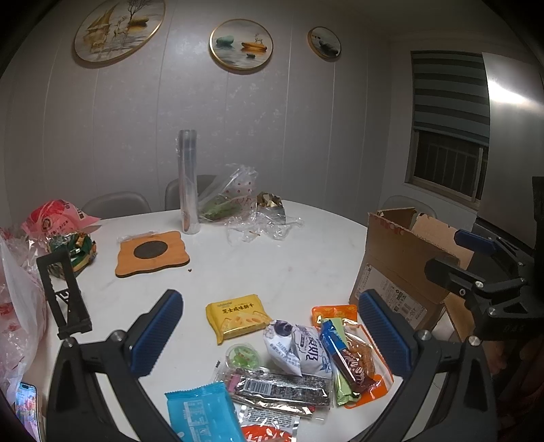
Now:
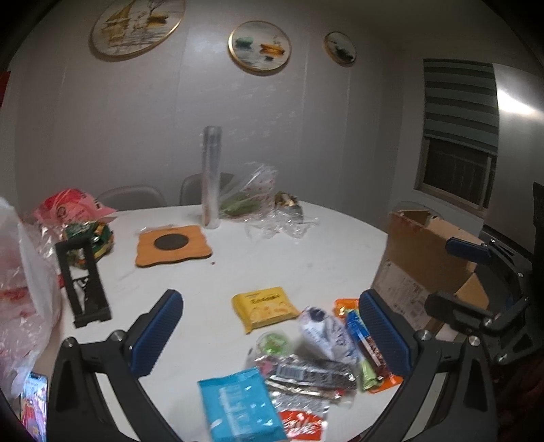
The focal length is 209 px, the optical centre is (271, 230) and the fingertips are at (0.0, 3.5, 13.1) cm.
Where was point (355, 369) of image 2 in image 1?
[330, 384]
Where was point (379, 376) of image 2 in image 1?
[355, 392]
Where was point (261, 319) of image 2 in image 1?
[233, 329]
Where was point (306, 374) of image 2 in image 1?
[274, 388]
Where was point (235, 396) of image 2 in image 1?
[197, 411]
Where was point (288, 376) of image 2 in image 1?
[255, 391]
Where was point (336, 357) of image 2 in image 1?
[306, 372]
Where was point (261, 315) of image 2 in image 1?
[233, 325]
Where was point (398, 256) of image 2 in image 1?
[379, 261]
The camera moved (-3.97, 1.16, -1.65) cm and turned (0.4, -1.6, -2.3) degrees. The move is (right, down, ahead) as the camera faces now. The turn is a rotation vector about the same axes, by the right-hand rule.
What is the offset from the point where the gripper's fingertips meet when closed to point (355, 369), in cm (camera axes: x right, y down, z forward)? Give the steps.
Match in image 1: (330, 384)
Lens distortion: too large to triangulate
Estimated depth ≈ 20.7 cm
Right of the camera ≈ 10.8 cm
Down from the camera ≈ 17.9 cm
From the fingertips = (right, down, depth) - fingertips = (10.8, 17.9, 20.7) - (0.0, 3.5, 13.1) = (10.8, 14.4, 7.6) cm
Between the fingers? no
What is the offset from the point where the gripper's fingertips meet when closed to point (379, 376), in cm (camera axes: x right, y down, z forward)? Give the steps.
Match in image 1: (355, 392)
Lens distortion: too large to triangulate
Estimated depth ≈ 18.8 cm
Right of the camera ≈ 13.7 cm
Down from the camera ≈ 18.4 cm
From the fingertips = (right, down, depth) - fingertips = (13.7, 18.4, 18.8) - (0.0, 3.5, 13.1) = (13.7, 14.9, 5.7) cm
Between the fingers? no
